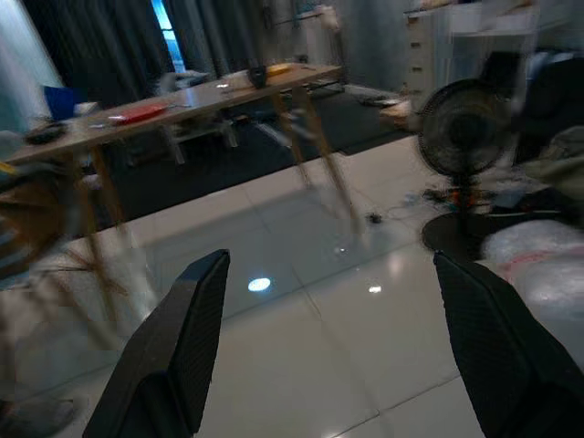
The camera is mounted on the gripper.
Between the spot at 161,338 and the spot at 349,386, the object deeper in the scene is the spot at 349,386.
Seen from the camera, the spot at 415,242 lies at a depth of 140.7 centimetres.
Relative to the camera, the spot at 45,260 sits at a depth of 104.9 centimetres.
